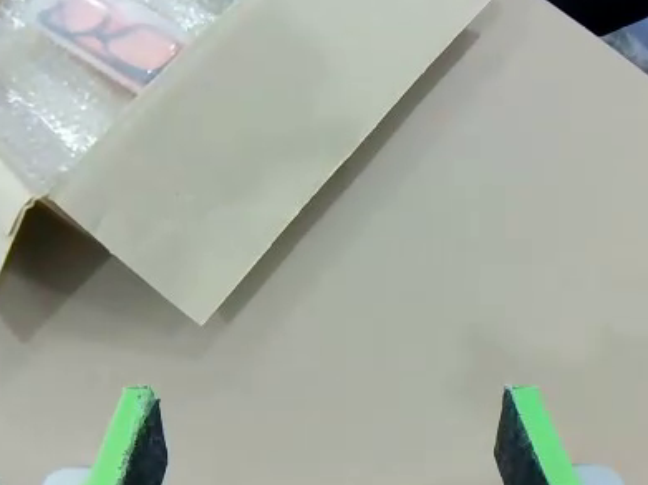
(1) Not the pixel distance, the real one: how far is the box at (275,108) from the point at (0,467)?
Solution: about 335 mm
(2) Not the pixel distance, the real one: how far is the point at (75,80) from the point at (340,399)?
Solution: about 332 mm
(3) Not the pixel distance, the real one: how far is the point at (174,235) from the point at (577,323)?
Solution: about 285 mm
(4) Not the pixel distance, the real one: how far is the point at (227,206) from the point at (375,230)?
Solution: about 109 mm
(5) Could you estimate how far the box at (275,108) is from the camera?
Solution: about 382 mm
